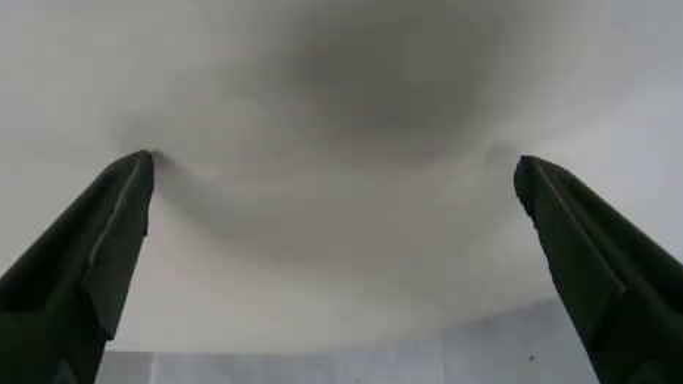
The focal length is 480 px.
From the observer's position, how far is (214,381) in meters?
0.859

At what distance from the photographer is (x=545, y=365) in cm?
63.8

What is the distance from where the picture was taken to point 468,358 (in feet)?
2.232

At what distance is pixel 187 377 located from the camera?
88.9cm

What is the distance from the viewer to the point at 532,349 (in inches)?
25.56

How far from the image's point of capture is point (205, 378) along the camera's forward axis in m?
0.868

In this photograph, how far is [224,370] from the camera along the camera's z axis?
33.75 inches
